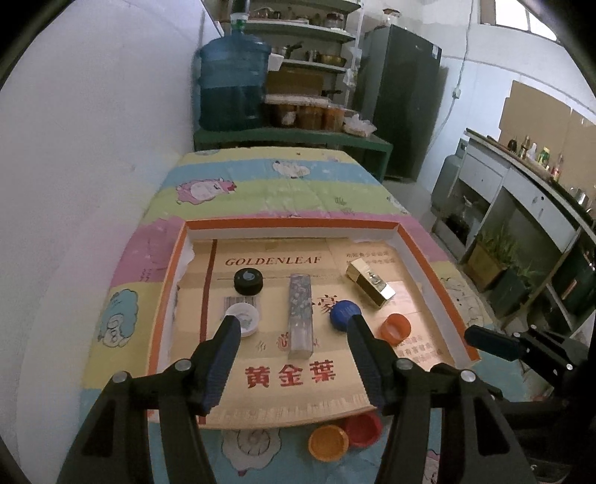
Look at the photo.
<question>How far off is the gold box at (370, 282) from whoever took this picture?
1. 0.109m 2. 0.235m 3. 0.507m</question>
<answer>2</answer>
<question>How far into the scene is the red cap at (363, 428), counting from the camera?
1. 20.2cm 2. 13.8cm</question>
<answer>2</answer>
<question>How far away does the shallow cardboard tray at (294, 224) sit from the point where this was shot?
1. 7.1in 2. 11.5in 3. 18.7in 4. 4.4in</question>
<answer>2</answer>
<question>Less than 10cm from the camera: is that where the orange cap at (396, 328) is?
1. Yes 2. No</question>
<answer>2</answer>
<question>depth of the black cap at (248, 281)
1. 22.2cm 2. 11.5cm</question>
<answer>1</answer>
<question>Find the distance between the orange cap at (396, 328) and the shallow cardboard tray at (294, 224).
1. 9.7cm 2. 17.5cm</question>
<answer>2</answer>
